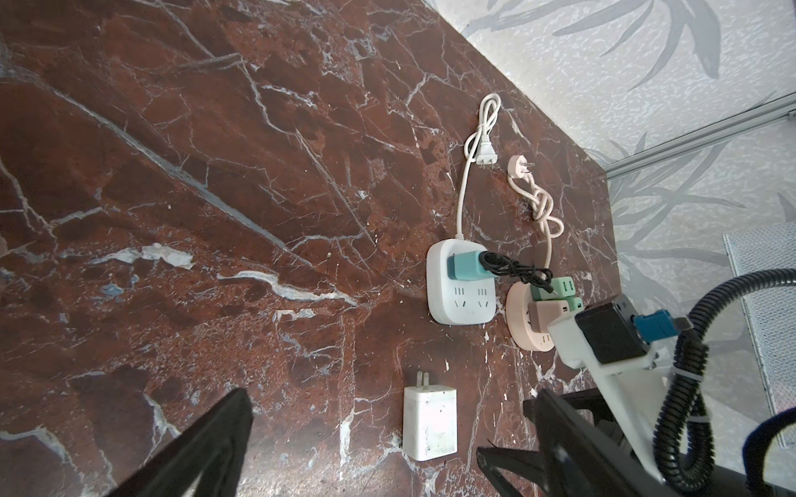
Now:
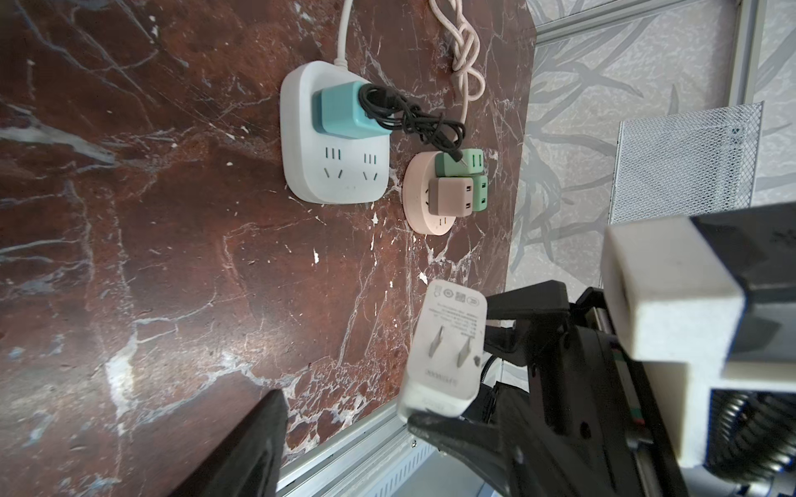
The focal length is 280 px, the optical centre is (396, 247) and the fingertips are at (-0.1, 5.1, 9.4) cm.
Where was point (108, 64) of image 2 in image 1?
[360, 259]
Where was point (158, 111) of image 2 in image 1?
[374, 277]
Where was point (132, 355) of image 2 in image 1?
[351, 422]
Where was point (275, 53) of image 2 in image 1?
[423, 237]
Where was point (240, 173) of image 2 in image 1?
[406, 307]
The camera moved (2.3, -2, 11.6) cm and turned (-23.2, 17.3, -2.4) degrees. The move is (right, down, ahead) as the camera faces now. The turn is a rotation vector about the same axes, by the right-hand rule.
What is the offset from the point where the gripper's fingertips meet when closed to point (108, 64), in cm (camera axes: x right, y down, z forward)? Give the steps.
Match in image 1: (360, 259)
Lens distortion: small
Without the rotation = (360, 259) rotated by (23.2, -17.3, 2.4) degrees = (262, 131)
Shift in x = 262 − 108 = 154 px
Pixels from centre = 262 − 396 = -134 px
Depth = (focal length × move right − pixels from centre × move ahead) ÷ shift = (280 × 2.3 − (-134) × 11.6) ÷ 154 = (644 − (-1554.4)) ÷ 154 = 2198.4 ÷ 154 = 14.3 cm
Right of the camera ≈ -14.7 cm
Down from the camera ≈ -8.8 cm
From the fingertips = (right, down, depth) − fingertips = (-14.7, -8.8, 14.3) − (-0.1, 5.1, 9.4) = (-14.6, -13.9, 4.9) cm
Between the fingers? no
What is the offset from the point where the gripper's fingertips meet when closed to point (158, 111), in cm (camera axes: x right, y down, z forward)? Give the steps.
Match in image 1: (374, 277)
Lens distortion: small
Without the rotation = (374, 277) rotated by (23.2, -17.3, 2.4) degrees = (281, 155)
Shift in x = 281 − 158 = 123 px
Pixels from centre = 281 − 396 = -115 px
Depth = (focal length × move right − pixels from centre × move ahead) ÷ shift = (280 × 2.3 − (-115) × 11.6) ÷ 123 = (644 − (-1334)) ÷ 123 = 1978 ÷ 123 = 16.1 cm
Right of the camera ≈ -13.7 cm
Down from the camera ≈ -7.3 cm
From the fingertips = (right, down, depth) − fingertips = (-13.7, -7.3, 16.1) − (-0.1, 5.1, 9.4) = (-13.6, -12.4, 6.7) cm
Between the fingers? no
